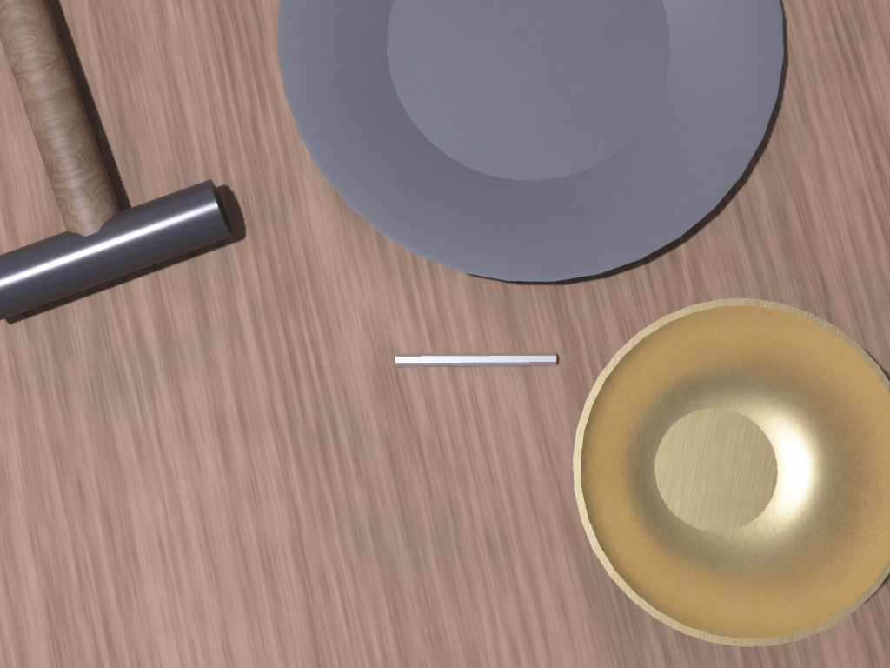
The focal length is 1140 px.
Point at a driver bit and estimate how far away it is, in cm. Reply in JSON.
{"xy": [475, 359], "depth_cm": 50.8}
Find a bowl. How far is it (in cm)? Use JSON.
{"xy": [739, 472], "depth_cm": 50.4}
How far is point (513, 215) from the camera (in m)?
0.511
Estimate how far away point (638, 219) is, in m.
0.507
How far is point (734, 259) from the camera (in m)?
0.520
